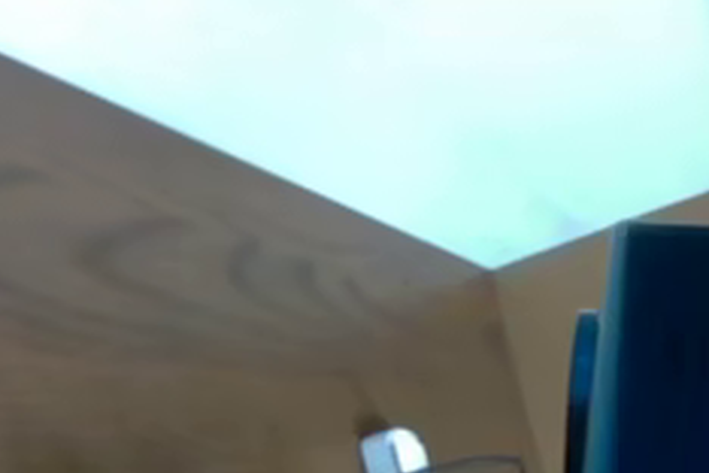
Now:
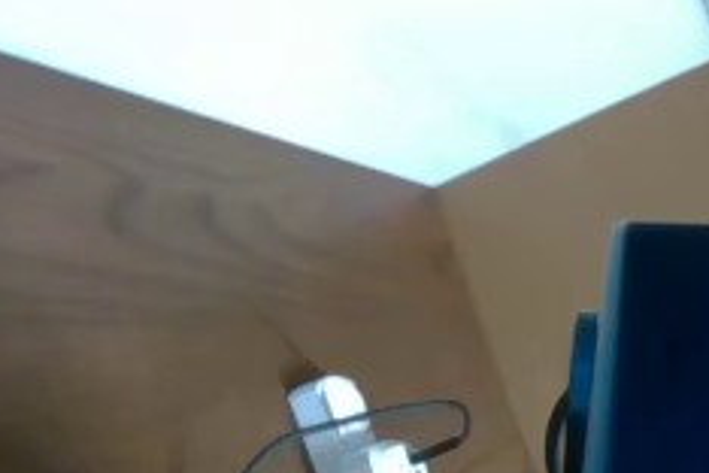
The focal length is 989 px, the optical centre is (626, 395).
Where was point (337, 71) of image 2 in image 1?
[430, 162]
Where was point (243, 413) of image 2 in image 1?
[328, 458]
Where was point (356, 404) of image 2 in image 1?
[419, 458]
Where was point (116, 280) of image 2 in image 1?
[233, 326]
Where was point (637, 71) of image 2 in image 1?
[689, 181]
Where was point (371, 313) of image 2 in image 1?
[432, 379]
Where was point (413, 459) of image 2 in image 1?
out of view
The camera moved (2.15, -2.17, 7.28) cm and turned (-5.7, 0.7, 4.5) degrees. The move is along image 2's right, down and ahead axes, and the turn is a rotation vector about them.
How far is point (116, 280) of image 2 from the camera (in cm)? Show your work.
In image 1: (233, 326)
Lens distortion: small
Corrected for the turn = (233, 326) rotated by (5.7, -0.7, -4.5) degrees = (207, 258)
Parallax in x = 207 - 116 = 91 px
Pixels from centre = 207 - 626 = -419 px
Depth = (focal length × move right - pixels from centre × move ahead) / parallax = (989 × 2.15 - (-419) × 7.28) / 91 = (2126.35 - (-3050.32)) / 91 = 5176.67 / 91 = 56.9 cm
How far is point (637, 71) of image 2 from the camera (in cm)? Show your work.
In image 1: (689, 181)
Lens distortion: small
Corrected for the turn = (689, 181) rotated by (5.7, -0.7, -4.5) degrees = (657, 72)
Parallax in x = 657 - 637 = 20 px
Pixels from centre = 657 - 626 = 31 px
Depth = (focal length × move right - pixels from centre × move ahead) / parallax = (989 × 2.15 - 31 × 7.28) / 20 = (2126.35 - 225.68) / 20 = 1900.67 / 20 = 95.0 cm
